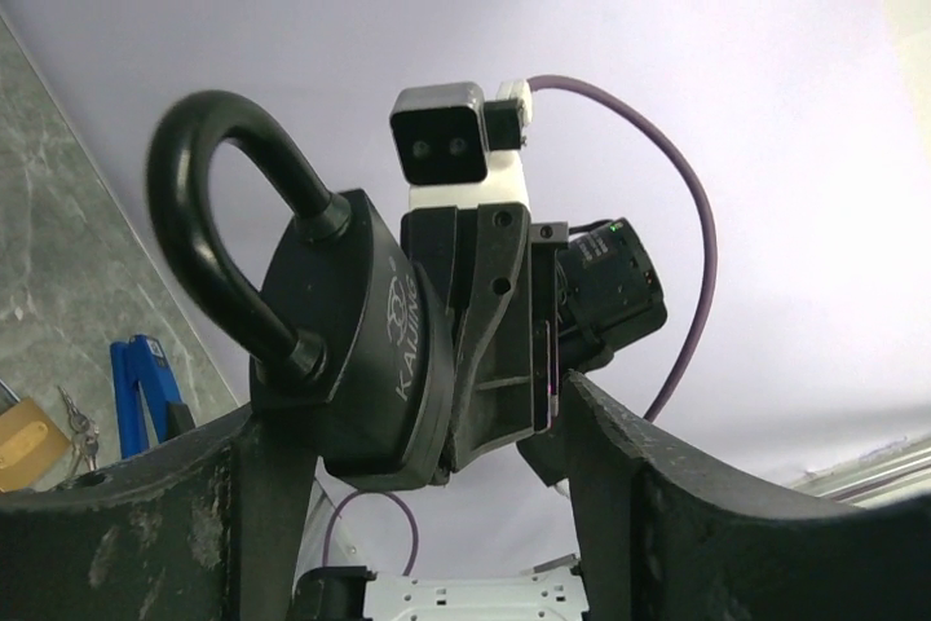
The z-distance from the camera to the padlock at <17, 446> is 16 inches.
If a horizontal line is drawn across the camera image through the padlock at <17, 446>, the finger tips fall above it.
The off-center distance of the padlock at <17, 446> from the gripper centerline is 13 inches to the left.
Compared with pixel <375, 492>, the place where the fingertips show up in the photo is higher.
